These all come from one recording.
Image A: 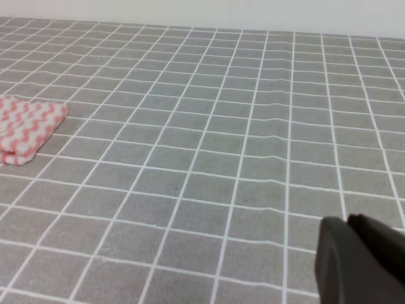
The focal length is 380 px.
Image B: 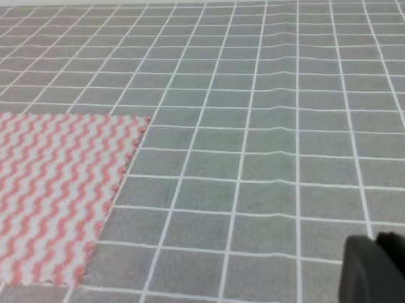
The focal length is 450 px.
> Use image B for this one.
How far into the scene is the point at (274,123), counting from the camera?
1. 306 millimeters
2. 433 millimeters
2. 433 millimeters
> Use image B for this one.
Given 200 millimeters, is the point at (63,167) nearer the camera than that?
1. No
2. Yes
1. No
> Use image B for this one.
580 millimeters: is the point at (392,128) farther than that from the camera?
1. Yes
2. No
2. No
